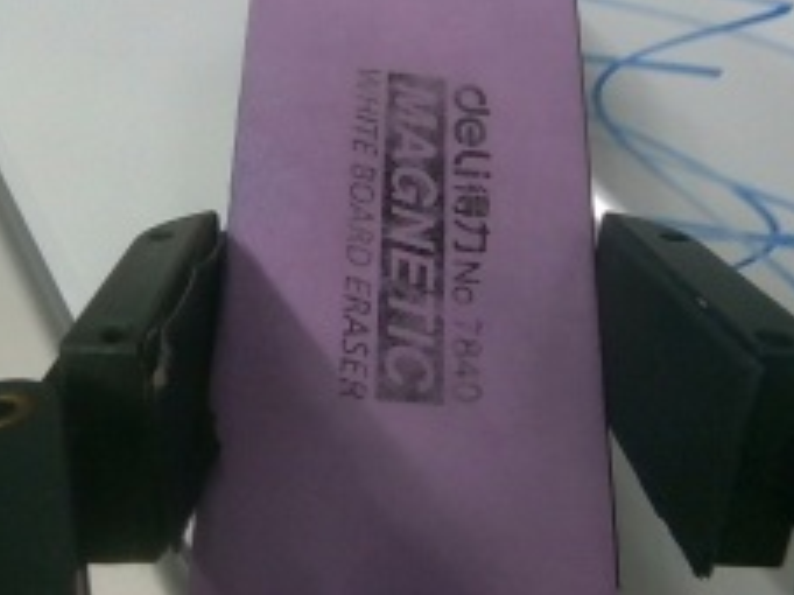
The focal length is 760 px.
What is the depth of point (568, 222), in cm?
9.5
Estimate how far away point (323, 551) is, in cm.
8.3
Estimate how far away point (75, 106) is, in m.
0.179
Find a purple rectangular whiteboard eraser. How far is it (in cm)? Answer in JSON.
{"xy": [407, 526], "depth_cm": 8.3}
